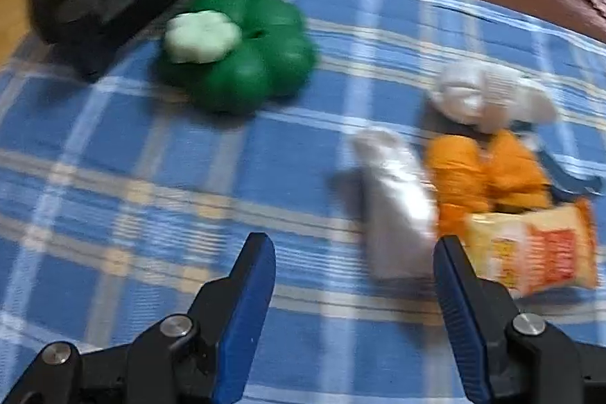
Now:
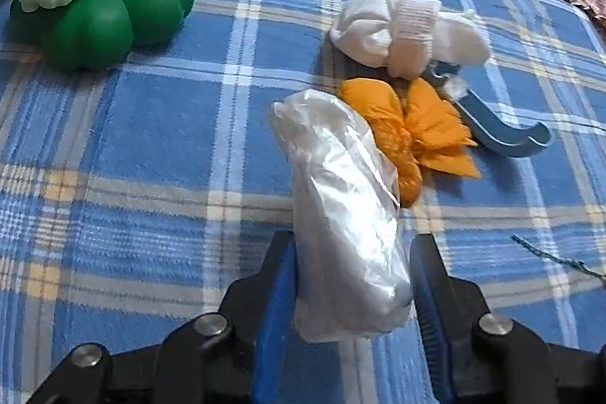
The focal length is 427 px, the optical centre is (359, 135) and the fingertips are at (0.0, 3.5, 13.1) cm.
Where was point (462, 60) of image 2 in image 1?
[538, 120]
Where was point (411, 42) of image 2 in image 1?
[496, 106]
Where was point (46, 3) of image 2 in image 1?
[197, 58]
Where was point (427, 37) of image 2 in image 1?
[509, 102]
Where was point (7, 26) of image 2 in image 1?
[150, 68]
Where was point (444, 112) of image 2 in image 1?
[519, 159]
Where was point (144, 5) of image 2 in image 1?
[279, 64]
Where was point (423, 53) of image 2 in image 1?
[506, 115]
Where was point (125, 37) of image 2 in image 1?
[265, 91]
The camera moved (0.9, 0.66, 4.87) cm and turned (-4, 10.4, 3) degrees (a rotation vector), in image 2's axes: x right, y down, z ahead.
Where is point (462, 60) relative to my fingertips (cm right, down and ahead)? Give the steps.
Match in image 1: (538, 120)
Lens distortion: small
Without the rotation = (538, 120) rotated by (4, -10.4, -3) degrees = (451, 85)
Disparity in y = 85 - 60 = 25 px
Pixels from centre = 85 - 135 = -50 px
Depth = (focal length × move down - pixels from centre × move ahead) / disparity = (427 × 0.66 - (-50) × 4.87) / 25 = (281.82 - (-243.5)) / 25 = 525.32 / 25 = 21.0 cm
Right of the camera ≈ 5.2 cm
Down from the camera ≈ -3.8 cm
From the fingertips = (right, down, depth) - fingertips = (5.2, -3.8, 21.0) - (0.0, 3.5, 13.1) = (5.2, -7.3, 7.9) cm
Between the fingers? no
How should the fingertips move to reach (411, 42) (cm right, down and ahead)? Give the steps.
Match in image 1: (496, 106)
Lens distortion: small
Without the rotation = (496, 106) rotated by (4, -10.4, -3) degrees = (413, 73)
Disparity in y = 73 - 42 = 31 px
Pixels from centre = 73 - 135 = -62 px
Depth = (focal length × move down - pixels from centre × move ahead) / disparity = (427 × 0.66 - (-62) × 4.87) / 31 = (281.82 - (-301.94)) / 31 = 583.76 / 31 = 18.8 cm
Right of the camera = (x - centre x) × depth / focal length = (411 - 359) × 18.8 / 427 = 2.3 cm
Down from the camera = (y - centre y) × depth / focal length = (42 - 135) × 18.8 / 427 = -4.1 cm
From the fingertips = (right, down, depth) - fingertips = (2.3, -4.1, 18.8) - (0.0, 3.5, 13.1) = (2.3, -7.6, 5.7) cm
Between the fingers? no
